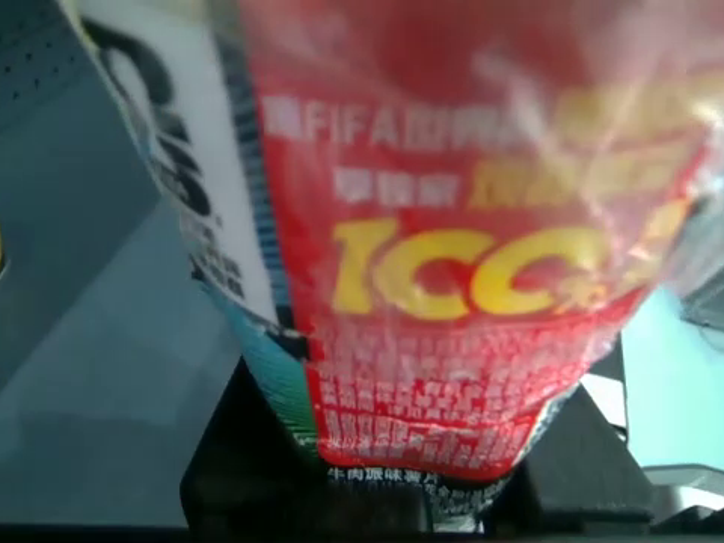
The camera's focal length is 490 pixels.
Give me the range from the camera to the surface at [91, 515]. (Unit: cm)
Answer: 24.8 centimeters
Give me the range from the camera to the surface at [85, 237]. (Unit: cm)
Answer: 36.8 centimeters
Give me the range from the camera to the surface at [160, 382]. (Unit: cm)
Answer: 31.0 centimeters
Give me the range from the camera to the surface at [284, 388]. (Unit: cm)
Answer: 6.1 centimeters
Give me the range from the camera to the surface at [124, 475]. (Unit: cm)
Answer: 26.6 centimeters
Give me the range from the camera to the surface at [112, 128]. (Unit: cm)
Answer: 45.3 centimeters
